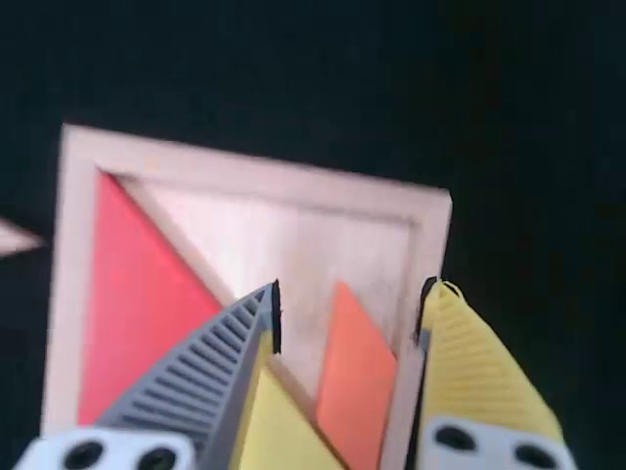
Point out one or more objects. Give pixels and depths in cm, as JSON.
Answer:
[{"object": "red triangle", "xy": [128, 295], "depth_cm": 13.6}, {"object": "tray", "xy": [249, 171], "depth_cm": 14.0}]

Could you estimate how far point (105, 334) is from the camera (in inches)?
5.36

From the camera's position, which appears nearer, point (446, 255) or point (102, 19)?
point (102, 19)

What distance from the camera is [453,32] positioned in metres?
0.149

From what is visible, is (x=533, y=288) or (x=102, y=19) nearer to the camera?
(x=102, y=19)

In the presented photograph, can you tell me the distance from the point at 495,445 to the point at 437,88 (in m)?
0.115

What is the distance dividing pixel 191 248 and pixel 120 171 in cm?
3.1

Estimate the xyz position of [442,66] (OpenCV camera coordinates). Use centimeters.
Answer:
(4.7, -5.5, 15.0)

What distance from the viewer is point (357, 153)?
148 mm

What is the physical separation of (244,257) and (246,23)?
0.236ft

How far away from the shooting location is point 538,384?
6.94 inches

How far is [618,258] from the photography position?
6.93 inches

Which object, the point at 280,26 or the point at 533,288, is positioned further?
the point at 533,288

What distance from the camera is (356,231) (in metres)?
0.151

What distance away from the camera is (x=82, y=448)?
7.0 cm

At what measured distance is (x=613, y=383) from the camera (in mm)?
185

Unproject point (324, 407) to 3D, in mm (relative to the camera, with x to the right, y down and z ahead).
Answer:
(8, 62, 155)
